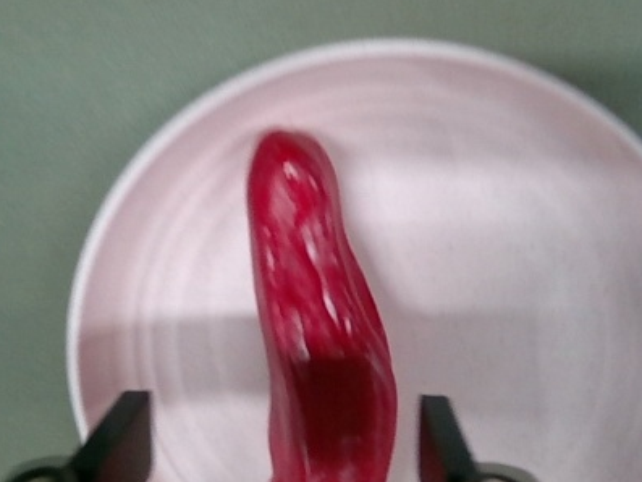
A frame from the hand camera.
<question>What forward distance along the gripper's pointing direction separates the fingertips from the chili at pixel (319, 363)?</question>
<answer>1.2 cm</answer>
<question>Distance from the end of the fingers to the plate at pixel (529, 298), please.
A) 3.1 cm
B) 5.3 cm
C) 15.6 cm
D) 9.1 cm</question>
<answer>D)</answer>
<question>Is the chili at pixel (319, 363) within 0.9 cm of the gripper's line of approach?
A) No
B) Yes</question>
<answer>A)</answer>
